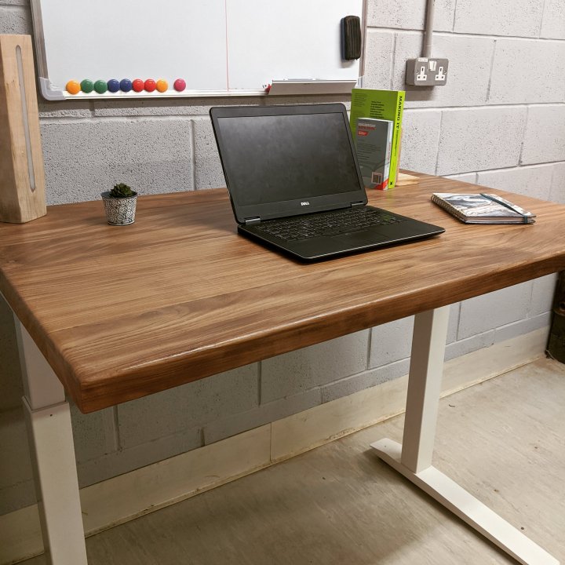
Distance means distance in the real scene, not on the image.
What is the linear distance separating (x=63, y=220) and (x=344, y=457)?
46.2 inches

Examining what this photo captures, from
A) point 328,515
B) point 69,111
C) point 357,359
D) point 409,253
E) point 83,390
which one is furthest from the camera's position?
point 357,359

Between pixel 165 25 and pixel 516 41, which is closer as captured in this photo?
pixel 165 25

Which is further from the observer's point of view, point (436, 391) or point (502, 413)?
point (502, 413)

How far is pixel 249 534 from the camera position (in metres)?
1.56

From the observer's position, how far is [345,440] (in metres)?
1.97

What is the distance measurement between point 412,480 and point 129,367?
135 centimetres

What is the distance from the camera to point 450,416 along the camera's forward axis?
2107 millimetres

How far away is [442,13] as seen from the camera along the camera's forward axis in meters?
1.79

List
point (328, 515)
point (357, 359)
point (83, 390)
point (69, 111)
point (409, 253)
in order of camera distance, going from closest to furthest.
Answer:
point (83, 390)
point (409, 253)
point (69, 111)
point (328, 515)
point (357, 359)

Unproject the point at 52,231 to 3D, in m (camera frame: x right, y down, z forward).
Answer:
(-0.40, -0.09, 1.05)

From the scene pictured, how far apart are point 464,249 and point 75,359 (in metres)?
0.65

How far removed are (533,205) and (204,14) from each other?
0.84 metres

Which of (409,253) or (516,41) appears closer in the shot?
(409,253)

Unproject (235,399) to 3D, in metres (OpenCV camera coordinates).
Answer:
(-0.13, 0.34, 1.73)

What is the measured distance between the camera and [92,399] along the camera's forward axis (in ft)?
1.96

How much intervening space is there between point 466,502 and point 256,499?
58cm

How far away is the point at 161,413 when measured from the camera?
1.61m

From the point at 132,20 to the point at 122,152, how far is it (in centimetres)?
28

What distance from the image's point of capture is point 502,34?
6.43ft

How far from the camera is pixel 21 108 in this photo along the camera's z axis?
1.02m

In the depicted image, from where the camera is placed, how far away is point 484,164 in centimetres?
209

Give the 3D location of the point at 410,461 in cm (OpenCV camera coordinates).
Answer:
(37, 52, 175)
